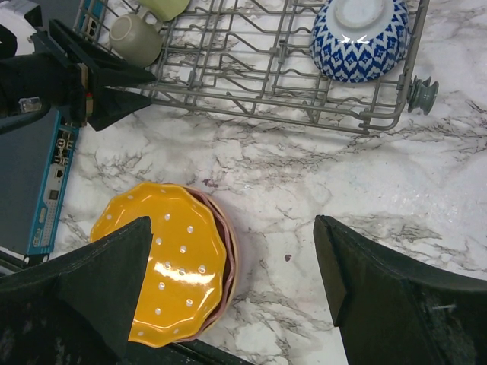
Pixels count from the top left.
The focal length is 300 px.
Relative to the TCP, is the orange white-dotted scalloped plate at (181, 290) off to the right?
Answer:
No
Figure out the distance from the fingertips to the patterned bowl at (359, 36). Reply in plain English.
Answer:
Distance from the fingertips to the patterned bowl at (359, 36): 10.8 inches.
How much more forward travel do the fingers need to be level with the orange white-dotted scalloped plate at (181, 290)? Use a full sentence.
Answer:
Along where the gripper points, the separation between its tips and the orange white-dotted scalloped plate at (181, 290) is 2.1 inches.
